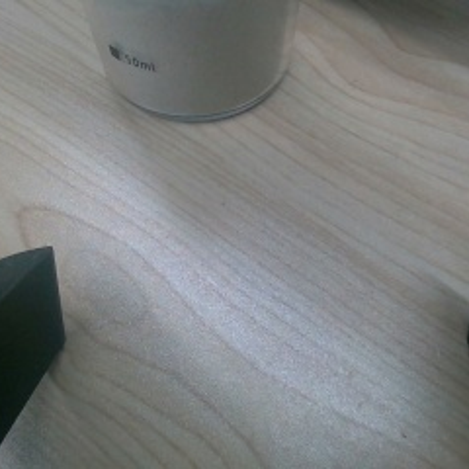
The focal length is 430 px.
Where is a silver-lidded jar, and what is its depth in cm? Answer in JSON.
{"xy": [196, 53], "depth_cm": 9.4}
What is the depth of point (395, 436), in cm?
7.9
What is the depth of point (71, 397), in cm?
8.3
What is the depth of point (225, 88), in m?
0.105
